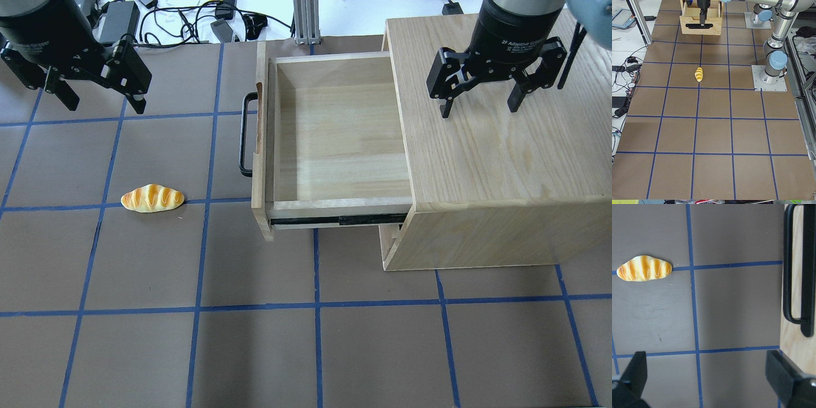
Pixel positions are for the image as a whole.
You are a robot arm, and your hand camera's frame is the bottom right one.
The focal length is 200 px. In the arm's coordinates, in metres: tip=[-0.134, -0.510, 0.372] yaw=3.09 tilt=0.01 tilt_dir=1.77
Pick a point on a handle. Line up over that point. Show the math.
Handle: at (803, 267)
Going straight down, the gripper lands at: (698, 288)
Error right in the picture ≈ 0.151 m
Error up in the picture ≈ 0.059 m
Picture right, in the arm's axes = (cos(yaw), sin(yaw)) = (cos(3.09), sin(3.09)) = (-0.999, 0.052)
Picture up, in the arm's axes = (-sin(yaw), cos(yaw)) = (-0.052, -0.999)
Move = error right × picture right + error up × picture up = 0.151 × (-0.999, 0.052) + 0.059 × (-0.052, -0.999) = (-0.154, -0.051) m
Goal = tip + move = (-0.134, -0.510) + (-0.154, -0.051) = (-0.288, -0.561) m
Length of the move = √((-0.154)² + (-0.051)²) = 0.162 m
Lined up before the move (within 0.02 m)? 0.162 ≥ 0.02, so no
